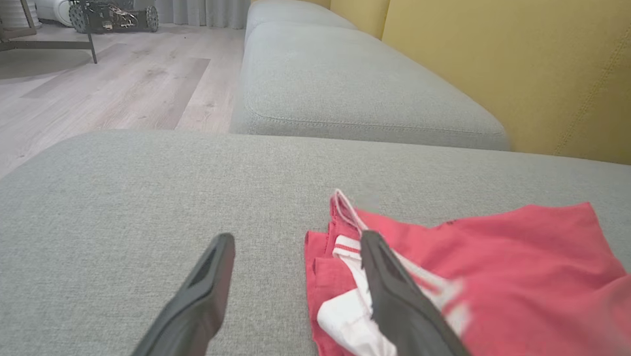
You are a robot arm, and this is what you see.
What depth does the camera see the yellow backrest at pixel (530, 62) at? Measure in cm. Roughly 70.2 centimeters
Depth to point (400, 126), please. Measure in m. Roughly 0.613 meters
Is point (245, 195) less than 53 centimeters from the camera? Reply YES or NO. YES
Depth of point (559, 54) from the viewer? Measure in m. Roughly 0.639 meters
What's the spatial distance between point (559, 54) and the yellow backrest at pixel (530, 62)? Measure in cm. Roughly 6.6 centimeters
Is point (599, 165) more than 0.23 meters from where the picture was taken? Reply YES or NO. YES
